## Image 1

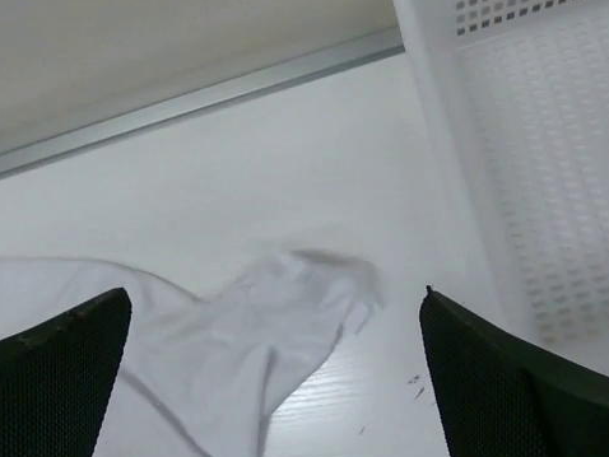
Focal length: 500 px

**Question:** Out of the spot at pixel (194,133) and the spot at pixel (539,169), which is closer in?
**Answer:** The spot at pixel (539,169)

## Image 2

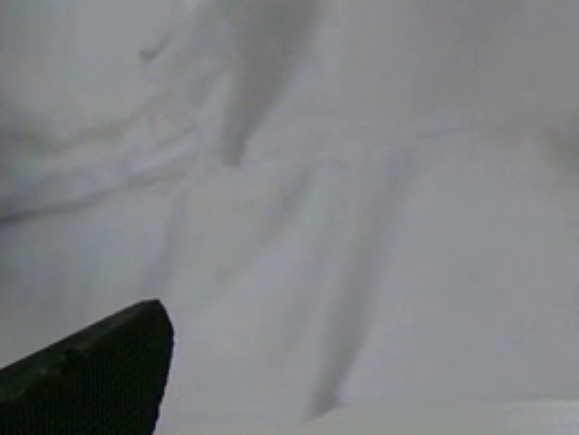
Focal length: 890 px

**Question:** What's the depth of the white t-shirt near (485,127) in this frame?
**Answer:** About 26.0 centimeters

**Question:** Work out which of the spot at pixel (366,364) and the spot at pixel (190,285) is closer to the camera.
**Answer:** The spot at pixel (366,364)

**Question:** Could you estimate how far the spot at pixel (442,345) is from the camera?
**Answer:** About 29.4 centimeters

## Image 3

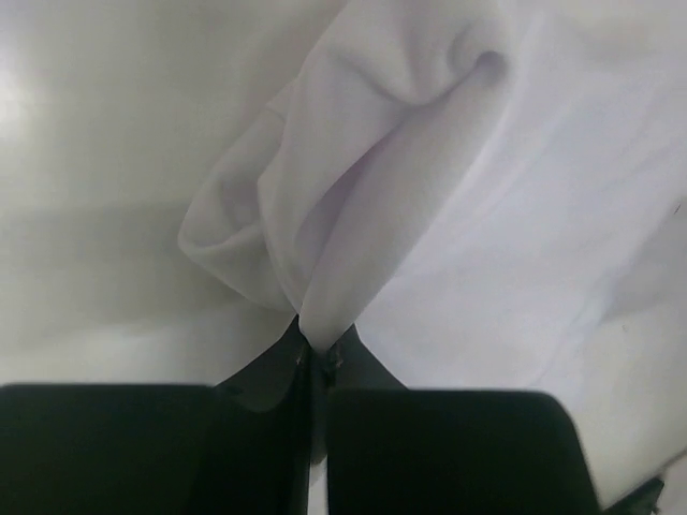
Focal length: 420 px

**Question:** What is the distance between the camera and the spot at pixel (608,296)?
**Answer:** About 29.7 centimeters

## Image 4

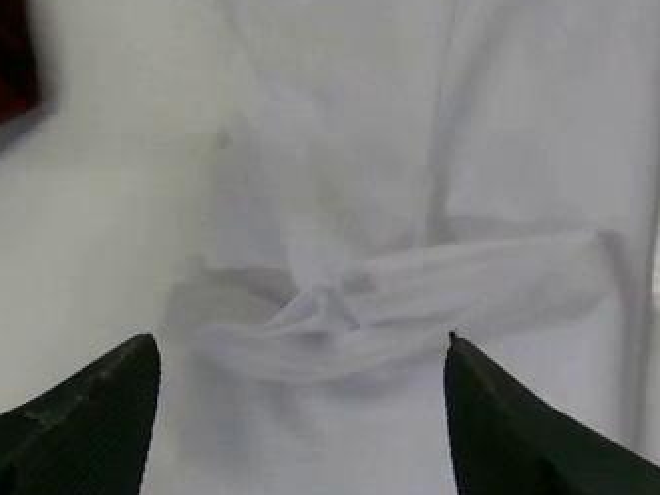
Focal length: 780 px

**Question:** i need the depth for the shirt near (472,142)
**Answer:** About 32.5 centimeters

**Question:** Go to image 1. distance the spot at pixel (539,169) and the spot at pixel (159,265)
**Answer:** About 34.9 centimeters

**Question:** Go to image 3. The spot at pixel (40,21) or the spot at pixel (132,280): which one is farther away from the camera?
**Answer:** The spot at pixel (132,280)

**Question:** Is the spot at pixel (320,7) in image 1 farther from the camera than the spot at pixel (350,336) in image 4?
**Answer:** Yes

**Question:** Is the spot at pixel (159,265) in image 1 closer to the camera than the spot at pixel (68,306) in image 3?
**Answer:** No

